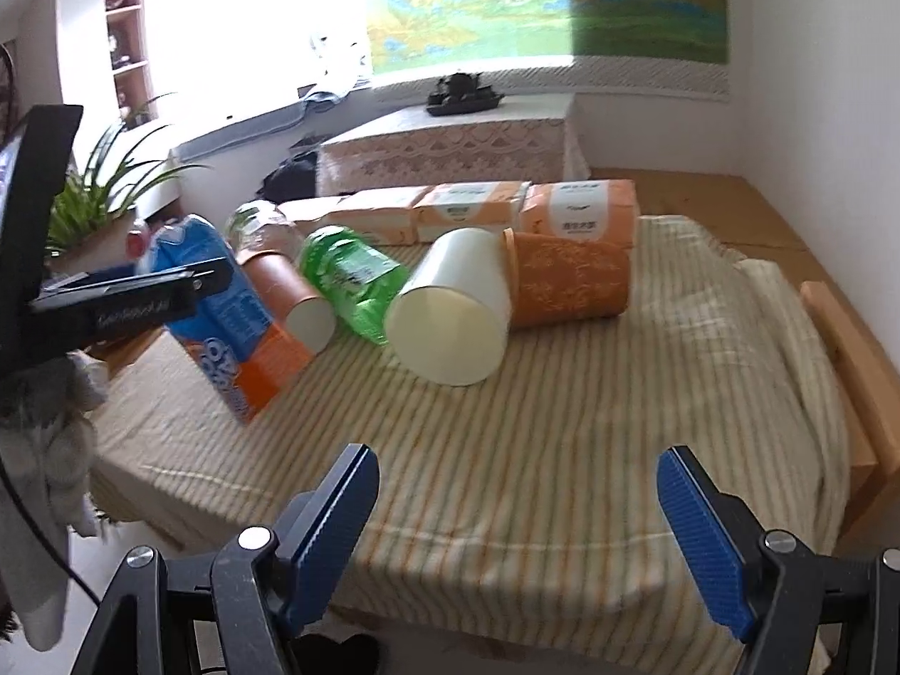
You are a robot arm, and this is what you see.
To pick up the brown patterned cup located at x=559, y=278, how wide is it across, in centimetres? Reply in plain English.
The width of the brown patterned cup located at x=559, y=278 is 5.6 centimetres.
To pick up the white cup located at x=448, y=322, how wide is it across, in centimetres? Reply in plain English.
The width of the white cup located at x=448, y=322 is 6.8 centimetres.
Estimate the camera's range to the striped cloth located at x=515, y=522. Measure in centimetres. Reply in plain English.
The striped cloth located at x=515, y=522 sits 19.8 centimetres from the camera.
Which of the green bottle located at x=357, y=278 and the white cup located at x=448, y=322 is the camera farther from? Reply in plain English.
Between the green bottle located at x=357, y=278 and the white cup located at x=448, y=322, the more distant from the lens is the green bottle.
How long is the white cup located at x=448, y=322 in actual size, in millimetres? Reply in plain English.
From one end to the other, the white cup located at x=448, y=322 is roughly 109 millimetres.
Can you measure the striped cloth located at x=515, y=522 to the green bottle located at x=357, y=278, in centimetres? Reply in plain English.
Measured point to point, the striped cloth located at x=515, y=522 and the green bottle located at x=357, y=278 are 19.9 centimetres apart.
